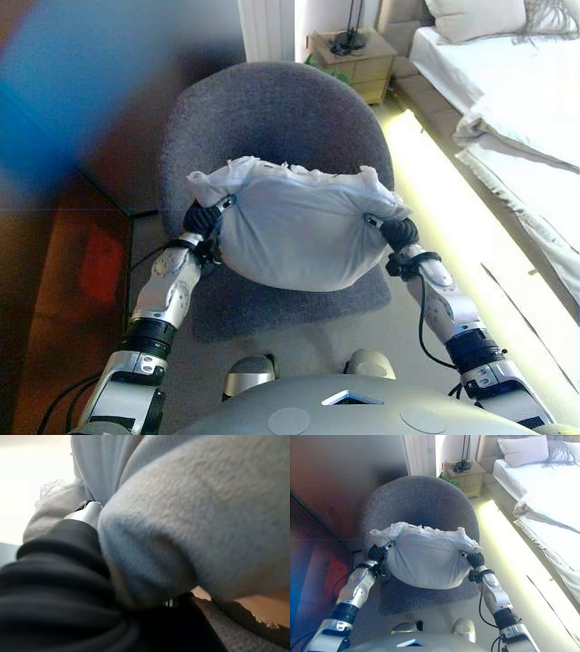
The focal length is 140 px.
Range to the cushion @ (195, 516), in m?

I'd estimate 0.052 m.

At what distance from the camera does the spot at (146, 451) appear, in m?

That's 0.062 m.

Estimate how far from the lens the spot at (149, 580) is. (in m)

It's about 0.060 m away.

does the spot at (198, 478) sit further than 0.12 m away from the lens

no

